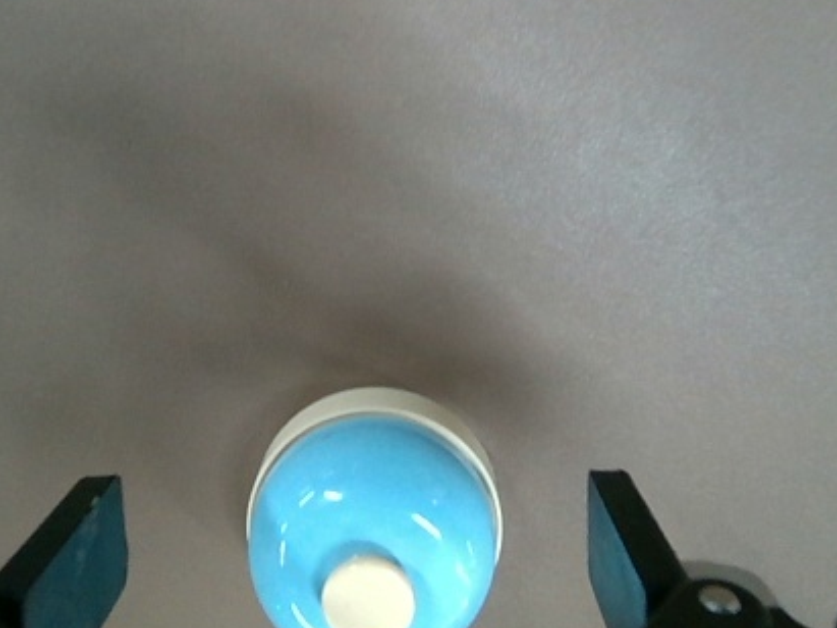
Operator: Report the round glossy blue bell's offset above or below the gripper's aim line in the tool frame. Answer in millimeters. No need to be exact.
Robot: 5 millimeters down
Operator: How much do the fingers need to go left or right to get in line with the round glossy blue bell, in millimeters? No need to be exact.
Robot: 3 millimeters right
